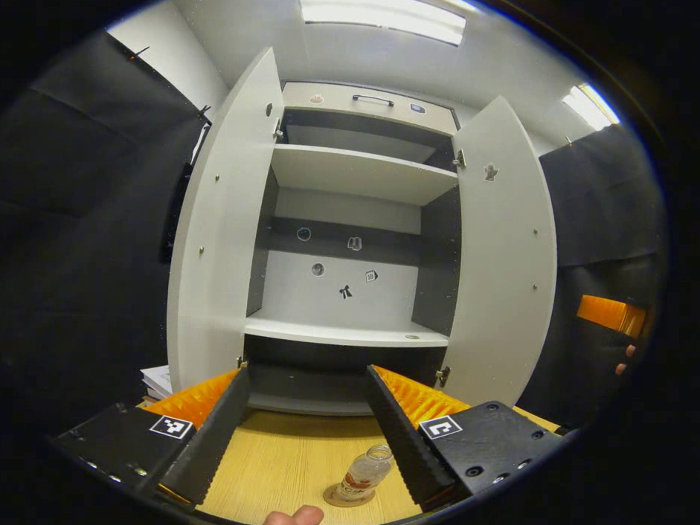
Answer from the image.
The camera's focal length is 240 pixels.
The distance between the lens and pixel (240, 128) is 25 cm.
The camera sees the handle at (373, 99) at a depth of 51 cm.
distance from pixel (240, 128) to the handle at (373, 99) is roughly 46 cm
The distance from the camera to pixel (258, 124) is 32 cm.
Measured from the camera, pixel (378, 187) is 65 cm away.
